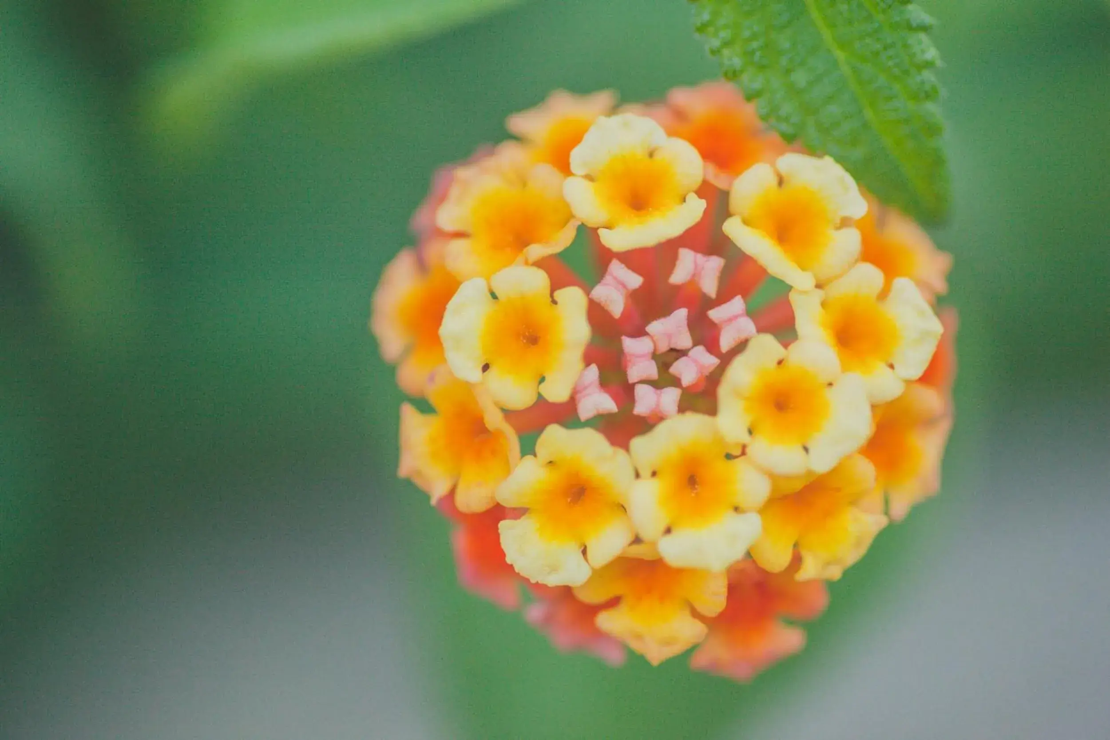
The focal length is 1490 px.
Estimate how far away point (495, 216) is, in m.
0.081
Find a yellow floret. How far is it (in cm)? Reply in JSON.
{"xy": [567, 507], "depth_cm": 7.6}
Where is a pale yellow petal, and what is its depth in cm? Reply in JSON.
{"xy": [711, 543], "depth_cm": 7.3}
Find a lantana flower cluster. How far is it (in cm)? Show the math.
Location: (664, 375)
Edges: (500, 144), (824, 606)
Size in the image = sqrt((824 - 500)^2 + (606 - 144)^2) = 564 px
Real size ≈ 3.0 cm
Distance = focal length * real size / size in the image = 1490 * 3.0 / 564 = 7.9 cm
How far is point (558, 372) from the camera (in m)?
0.075
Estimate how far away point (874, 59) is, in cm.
7.6
